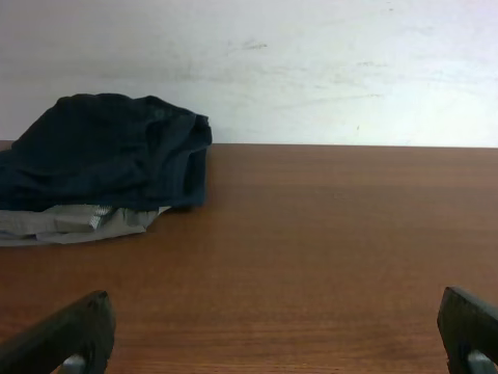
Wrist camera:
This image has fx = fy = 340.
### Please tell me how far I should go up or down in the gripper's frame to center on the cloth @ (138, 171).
7.5 cm down.

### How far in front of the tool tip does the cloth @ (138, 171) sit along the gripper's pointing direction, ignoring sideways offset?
Roughly 27.0 cm.

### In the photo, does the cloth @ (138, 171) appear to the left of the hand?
yep

